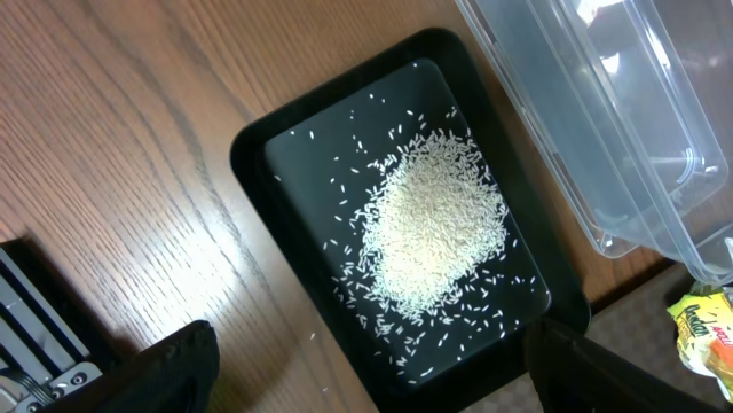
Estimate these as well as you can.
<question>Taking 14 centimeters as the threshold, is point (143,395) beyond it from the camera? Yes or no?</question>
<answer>no</answer>
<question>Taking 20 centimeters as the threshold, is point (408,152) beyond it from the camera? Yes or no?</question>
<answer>yes</answer>
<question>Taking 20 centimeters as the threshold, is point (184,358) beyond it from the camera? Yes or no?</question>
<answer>no</answer>
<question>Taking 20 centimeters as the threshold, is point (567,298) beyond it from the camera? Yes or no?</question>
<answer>yes</answer>
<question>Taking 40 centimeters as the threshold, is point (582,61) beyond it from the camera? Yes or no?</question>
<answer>no</answer>
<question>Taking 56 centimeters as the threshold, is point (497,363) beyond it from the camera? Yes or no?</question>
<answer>no</answer>
